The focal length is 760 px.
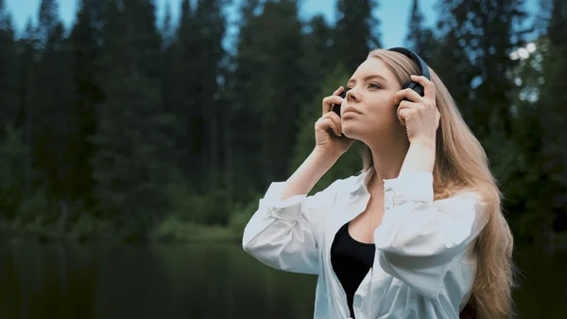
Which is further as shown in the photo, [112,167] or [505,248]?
[112,167]

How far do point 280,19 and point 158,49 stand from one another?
6851 millimetres

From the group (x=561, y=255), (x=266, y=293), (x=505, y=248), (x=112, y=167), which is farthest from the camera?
(x=112, y=167)

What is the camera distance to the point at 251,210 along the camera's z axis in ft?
108

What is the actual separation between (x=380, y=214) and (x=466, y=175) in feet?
0.82

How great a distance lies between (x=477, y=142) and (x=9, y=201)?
37.9 meters

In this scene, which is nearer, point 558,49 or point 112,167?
point 558,49

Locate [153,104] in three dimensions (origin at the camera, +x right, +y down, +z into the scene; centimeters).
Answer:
(-645, -272, 3775)

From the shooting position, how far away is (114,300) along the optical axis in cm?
1466

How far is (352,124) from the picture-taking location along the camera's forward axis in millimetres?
1902

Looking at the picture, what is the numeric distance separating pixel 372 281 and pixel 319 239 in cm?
35

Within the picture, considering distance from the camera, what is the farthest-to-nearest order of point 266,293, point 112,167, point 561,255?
point 112,167
point 561,255
point 266,293

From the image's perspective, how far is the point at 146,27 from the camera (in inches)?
1588

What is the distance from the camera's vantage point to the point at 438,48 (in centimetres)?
2530

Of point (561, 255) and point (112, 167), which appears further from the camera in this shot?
point (112, 167)

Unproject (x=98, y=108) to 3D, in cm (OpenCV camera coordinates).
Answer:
(-902, -249, 3712)

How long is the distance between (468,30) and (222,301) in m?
14.3

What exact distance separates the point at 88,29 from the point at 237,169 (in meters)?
10.9

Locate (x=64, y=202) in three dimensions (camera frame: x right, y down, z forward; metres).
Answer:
(-10.64, 2.07, 36.97)

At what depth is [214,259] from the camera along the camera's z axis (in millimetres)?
23219

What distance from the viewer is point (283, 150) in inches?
1439

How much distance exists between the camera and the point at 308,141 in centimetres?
3069

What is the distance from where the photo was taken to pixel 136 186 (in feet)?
116
